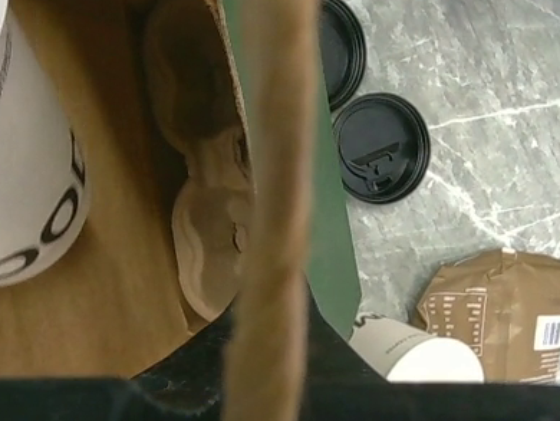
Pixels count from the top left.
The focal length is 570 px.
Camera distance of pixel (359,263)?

0.491 metres

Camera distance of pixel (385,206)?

0.492 metres

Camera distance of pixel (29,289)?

0.217 metres

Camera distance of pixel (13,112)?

0.129 metres

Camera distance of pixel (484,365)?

0.517 metres

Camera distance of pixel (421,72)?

0.484 metres

